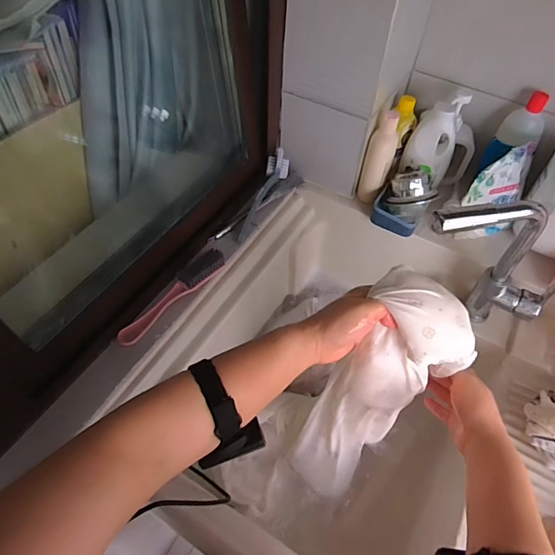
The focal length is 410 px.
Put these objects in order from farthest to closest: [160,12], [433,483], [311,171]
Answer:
[311,171]
[433,483]
[160,12]

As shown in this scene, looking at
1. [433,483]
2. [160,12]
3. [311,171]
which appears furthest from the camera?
[311,171]

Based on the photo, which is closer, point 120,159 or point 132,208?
point 120,159

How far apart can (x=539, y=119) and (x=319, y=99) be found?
0.361m

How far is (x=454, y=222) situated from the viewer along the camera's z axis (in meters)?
0.468

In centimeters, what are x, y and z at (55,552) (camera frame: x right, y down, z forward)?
(-14.1, 17.4, 26.2)

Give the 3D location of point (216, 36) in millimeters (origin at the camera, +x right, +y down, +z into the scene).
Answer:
(-88, -346, 588)

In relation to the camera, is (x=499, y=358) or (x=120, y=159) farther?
(x=120, y=159)

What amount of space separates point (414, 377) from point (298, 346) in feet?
0.504

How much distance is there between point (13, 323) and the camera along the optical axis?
27.17 inches

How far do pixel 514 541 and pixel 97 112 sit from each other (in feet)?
2.443

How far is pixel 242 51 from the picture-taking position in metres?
0.608

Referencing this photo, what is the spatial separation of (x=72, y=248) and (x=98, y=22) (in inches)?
14.36

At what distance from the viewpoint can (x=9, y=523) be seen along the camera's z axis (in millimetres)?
265

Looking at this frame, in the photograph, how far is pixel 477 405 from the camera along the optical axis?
44.6 centimetres

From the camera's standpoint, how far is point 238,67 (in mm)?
617

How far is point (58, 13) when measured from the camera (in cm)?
55.8

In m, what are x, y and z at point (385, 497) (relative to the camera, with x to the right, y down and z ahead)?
(0.174, 0.353, 0.661)

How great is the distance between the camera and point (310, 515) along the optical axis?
62.7cm

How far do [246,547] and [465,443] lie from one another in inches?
10.89

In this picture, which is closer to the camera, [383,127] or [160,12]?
[160,12]

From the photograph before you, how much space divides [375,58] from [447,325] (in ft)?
1.419

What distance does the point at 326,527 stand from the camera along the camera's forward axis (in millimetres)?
627
